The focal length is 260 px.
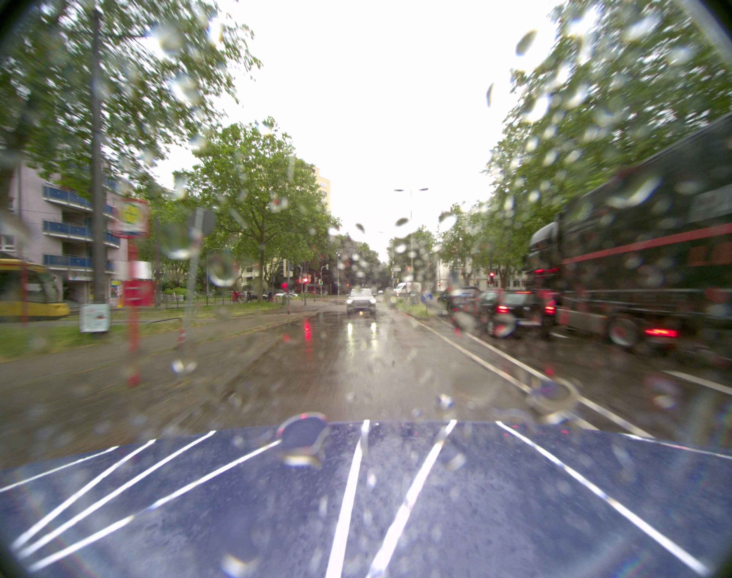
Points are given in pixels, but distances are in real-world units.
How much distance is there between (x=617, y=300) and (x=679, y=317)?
1333 mm

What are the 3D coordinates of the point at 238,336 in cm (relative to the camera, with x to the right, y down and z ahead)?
(-461, 158, 916)

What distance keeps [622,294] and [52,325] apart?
19393 mm

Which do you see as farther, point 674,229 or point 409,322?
point 409,322

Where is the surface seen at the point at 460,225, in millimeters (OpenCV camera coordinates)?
(17774, -12735, 49310)

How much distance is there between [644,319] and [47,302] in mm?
20965

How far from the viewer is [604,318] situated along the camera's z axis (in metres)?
6.41

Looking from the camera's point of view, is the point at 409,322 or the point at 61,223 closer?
the point at 409,322

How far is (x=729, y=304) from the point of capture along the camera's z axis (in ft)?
12.3

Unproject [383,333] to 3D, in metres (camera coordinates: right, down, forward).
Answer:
(0.59, 1.50, 9.28)

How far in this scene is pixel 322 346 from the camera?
7.73 meters

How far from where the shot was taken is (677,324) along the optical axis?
4723 mm

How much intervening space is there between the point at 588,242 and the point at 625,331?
94.6 inches

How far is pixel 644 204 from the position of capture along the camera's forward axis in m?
5.18

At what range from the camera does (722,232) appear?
3916 millimetres

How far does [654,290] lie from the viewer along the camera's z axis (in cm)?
509

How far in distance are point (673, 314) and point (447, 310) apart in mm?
9493

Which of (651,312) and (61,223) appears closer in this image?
(651,312)

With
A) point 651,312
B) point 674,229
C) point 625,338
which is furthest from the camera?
point 625,338

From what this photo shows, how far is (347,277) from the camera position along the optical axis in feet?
223

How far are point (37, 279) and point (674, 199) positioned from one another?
835 inches

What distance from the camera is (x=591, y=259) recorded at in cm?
679

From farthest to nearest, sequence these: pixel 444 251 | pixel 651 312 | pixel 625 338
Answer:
pixel 444 251 > pixel 625 338 > pixel 651 312
